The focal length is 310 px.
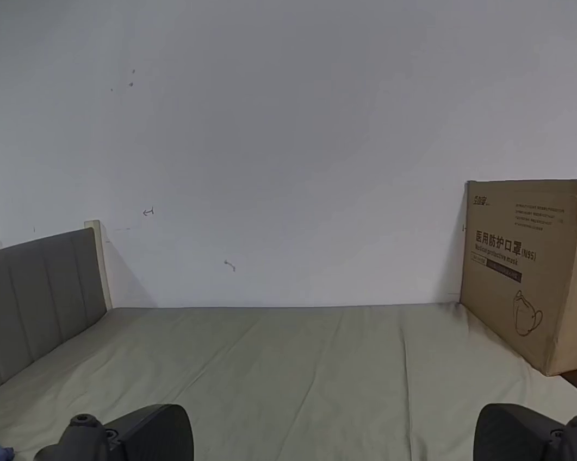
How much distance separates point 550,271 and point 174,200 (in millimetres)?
1259

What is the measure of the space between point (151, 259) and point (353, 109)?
976mm

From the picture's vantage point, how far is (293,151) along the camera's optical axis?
3.641 feet

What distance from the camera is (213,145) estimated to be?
113.2 cm

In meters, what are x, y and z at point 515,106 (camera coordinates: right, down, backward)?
(0.898, -0.552, -0.981)

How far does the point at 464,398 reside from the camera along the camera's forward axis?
51.0cm

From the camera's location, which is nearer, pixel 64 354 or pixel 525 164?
pixel 64 354

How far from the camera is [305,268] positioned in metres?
1.155

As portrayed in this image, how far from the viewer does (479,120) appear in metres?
1.015

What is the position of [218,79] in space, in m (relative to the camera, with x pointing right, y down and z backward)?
(-0.278, -0.585, -1.101)

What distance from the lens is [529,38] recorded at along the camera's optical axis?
0.921m

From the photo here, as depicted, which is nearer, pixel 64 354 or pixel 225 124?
pixel 64 354

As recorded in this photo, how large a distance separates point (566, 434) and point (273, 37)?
4.275ft

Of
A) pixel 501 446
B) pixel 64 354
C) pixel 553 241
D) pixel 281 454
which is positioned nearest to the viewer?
pixel 501 446

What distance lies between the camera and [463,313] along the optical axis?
98.0cm

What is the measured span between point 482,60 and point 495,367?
1.153 meters

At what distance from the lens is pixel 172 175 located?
3.804 feet

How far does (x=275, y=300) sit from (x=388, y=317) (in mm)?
436

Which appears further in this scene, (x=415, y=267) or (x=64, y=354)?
(x=415, y=267)

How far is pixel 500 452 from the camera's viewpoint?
0.181ft

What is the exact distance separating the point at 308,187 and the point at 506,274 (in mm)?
741

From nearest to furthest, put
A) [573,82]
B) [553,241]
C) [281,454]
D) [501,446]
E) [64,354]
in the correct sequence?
[501,446]
[281,454]
[553,241]
[64,354]
[573,82]

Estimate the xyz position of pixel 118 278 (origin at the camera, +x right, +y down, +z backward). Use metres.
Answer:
(-0.750, 0.185, -1.225)
